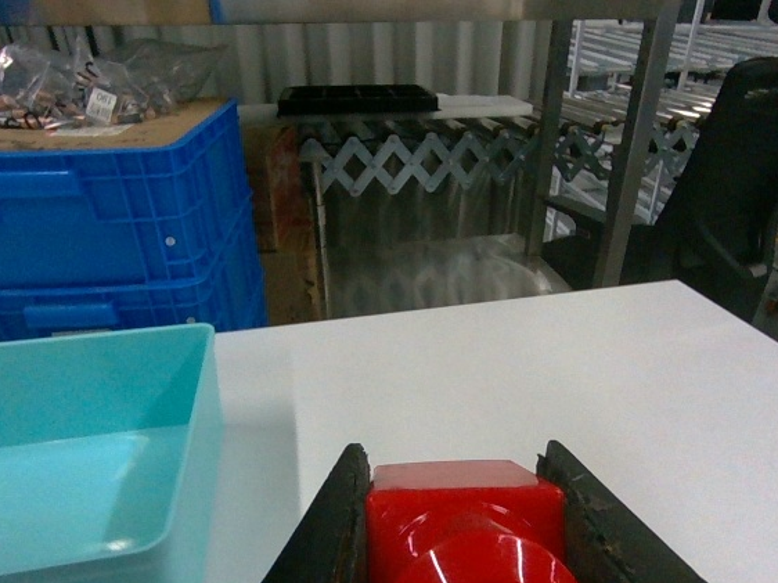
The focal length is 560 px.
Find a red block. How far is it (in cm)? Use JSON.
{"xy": [471, 582], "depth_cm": 6.6}
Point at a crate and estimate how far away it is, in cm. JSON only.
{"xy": [118, 215], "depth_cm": 62.9}
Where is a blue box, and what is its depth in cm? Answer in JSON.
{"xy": [86, 435], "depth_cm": 49.3}
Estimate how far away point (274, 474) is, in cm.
46.1
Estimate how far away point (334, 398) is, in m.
0.556
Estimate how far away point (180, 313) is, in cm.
69.6
